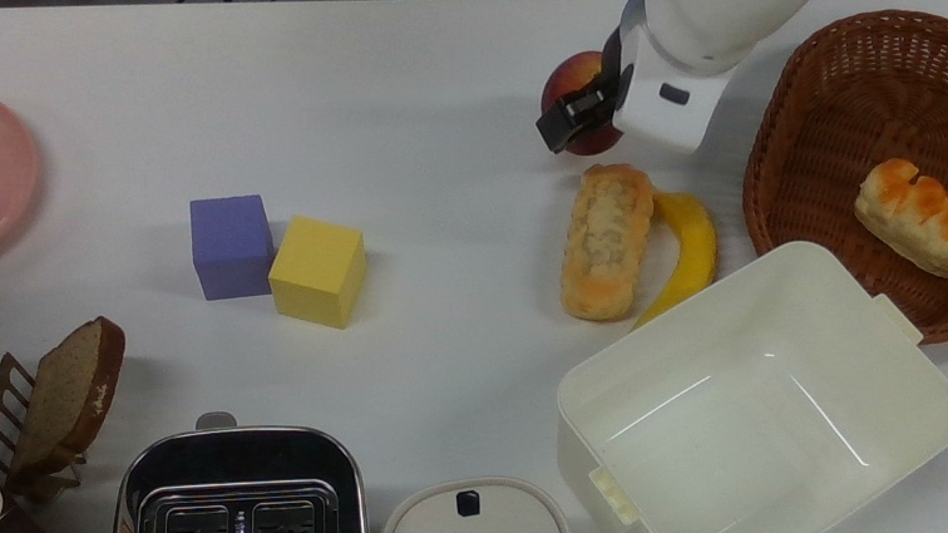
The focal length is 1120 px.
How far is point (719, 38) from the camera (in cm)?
73.2
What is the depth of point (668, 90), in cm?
78.7
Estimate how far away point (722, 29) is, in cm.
72.0
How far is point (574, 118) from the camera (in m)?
0.879
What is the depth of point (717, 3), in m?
0.701
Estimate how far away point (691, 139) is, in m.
0.798
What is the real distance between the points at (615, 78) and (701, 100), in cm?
8.6
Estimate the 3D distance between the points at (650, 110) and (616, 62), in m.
0.078
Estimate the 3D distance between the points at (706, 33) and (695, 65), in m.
0.042
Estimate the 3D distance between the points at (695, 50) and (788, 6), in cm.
8.1
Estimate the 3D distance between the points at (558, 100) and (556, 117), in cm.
2.1
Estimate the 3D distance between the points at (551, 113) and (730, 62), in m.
0.170
